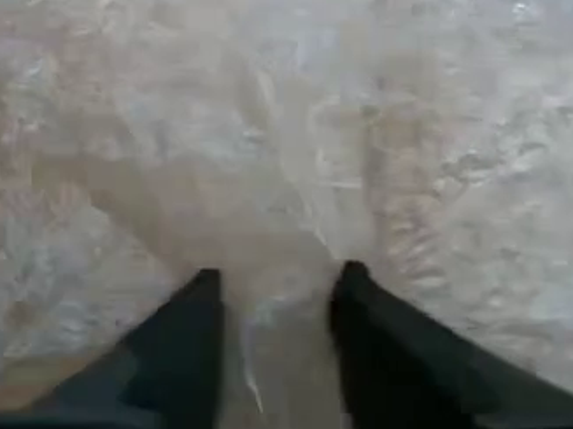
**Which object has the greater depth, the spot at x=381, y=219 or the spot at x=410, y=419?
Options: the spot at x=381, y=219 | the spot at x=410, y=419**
the spot at x=381, y=219

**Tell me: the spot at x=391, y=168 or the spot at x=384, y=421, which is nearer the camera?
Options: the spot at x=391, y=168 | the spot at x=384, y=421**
the spot at x=384, y=421

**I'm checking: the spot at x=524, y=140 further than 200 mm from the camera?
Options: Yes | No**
No

